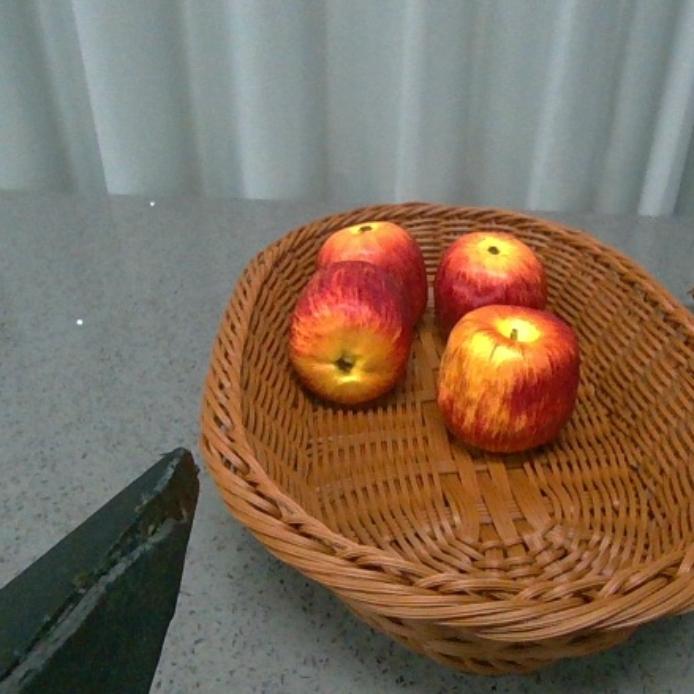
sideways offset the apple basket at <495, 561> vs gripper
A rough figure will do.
3 cm right

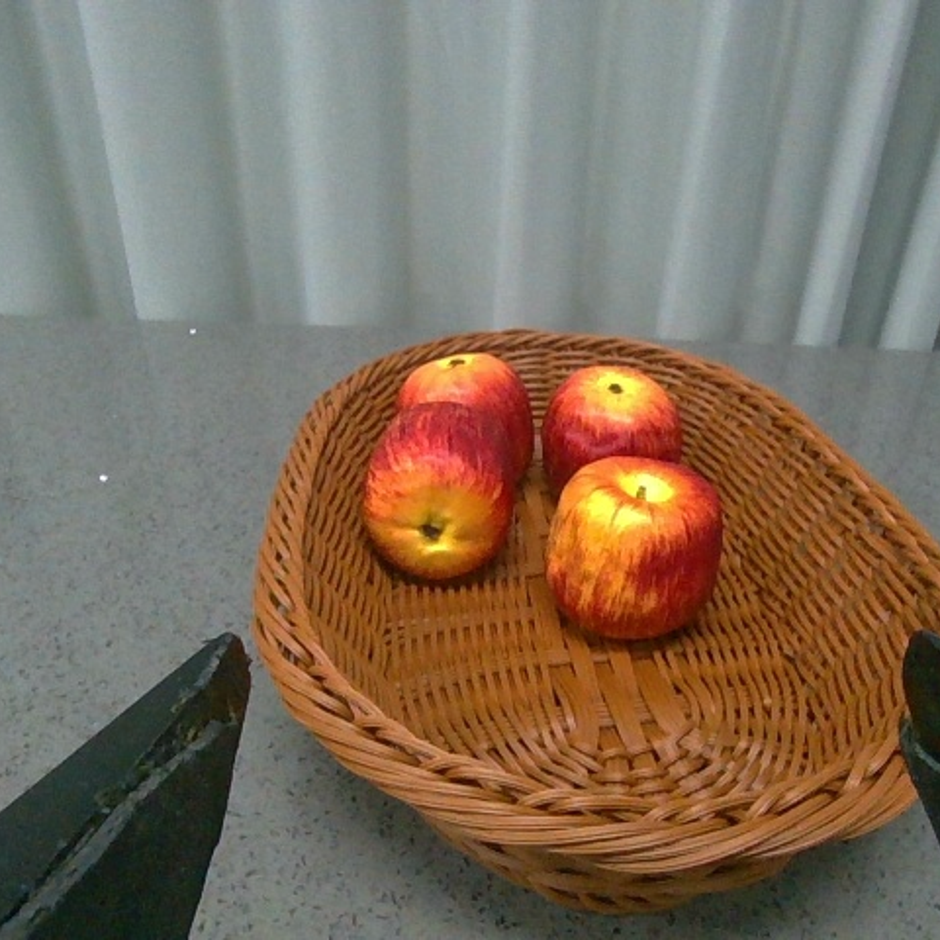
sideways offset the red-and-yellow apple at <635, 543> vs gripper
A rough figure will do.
4 cm right

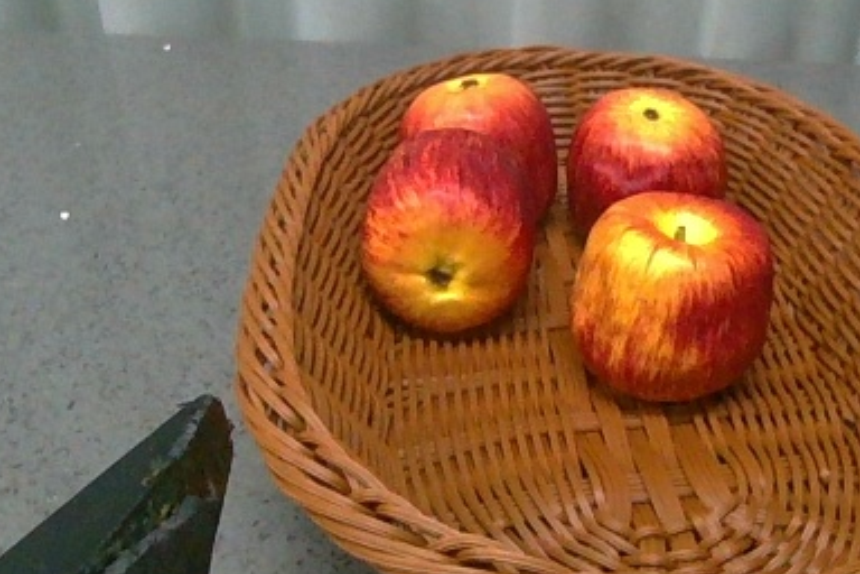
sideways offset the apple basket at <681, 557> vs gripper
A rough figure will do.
4 cm right

